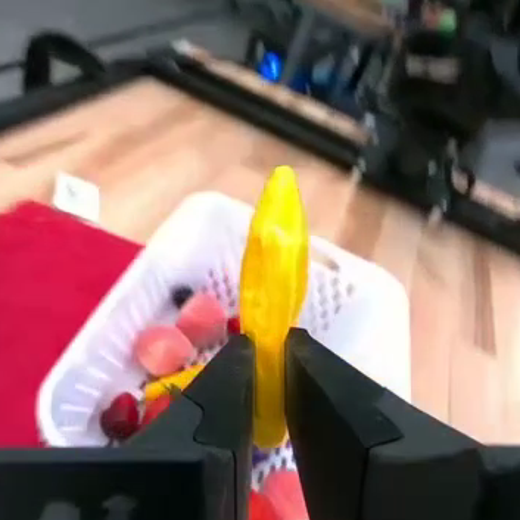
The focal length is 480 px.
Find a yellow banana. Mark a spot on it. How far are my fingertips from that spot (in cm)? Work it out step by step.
Where the fingertips would meet: pixel (266, 353), depth ≈ 11.0 cm
Yellow banana: pixel (274, 280), depth ≈ 10.2 cm
Forward = object depth − fingertip depth = 10.2 − 11.0 = -0.8 cm
Right of the fingertips ≈ 0.1 cm
Down from the fingertips ≈ -1.7 cm
Total distance = √(forward² + right² + down²) = √((-0.8)² + 0.1² + (-1.7)²) = 1.9 cm
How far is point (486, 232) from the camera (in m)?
0.627
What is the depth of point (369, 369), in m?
0.294
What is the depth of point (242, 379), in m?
0.080
